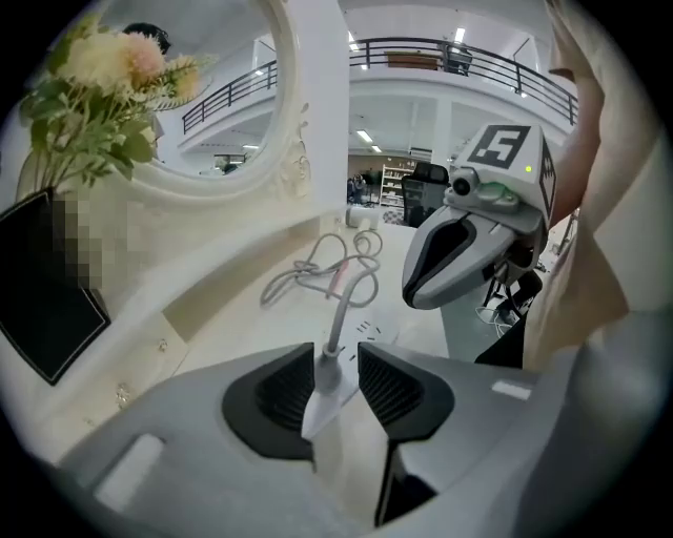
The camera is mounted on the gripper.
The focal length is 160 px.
Prompt: depth of the spot at pixel (x=457, y=306)
Give it in cm.
Response: About 144.7 centimetres.

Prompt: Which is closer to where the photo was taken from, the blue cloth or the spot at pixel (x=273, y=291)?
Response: I don't see any blue cloth in this image.

Prompt: The spot at pixel (x=284, y=133) or the spot at pixel (x=223, y=225): which one is nearer the camera?
Response: The spot at pixel (x=223, y=225).

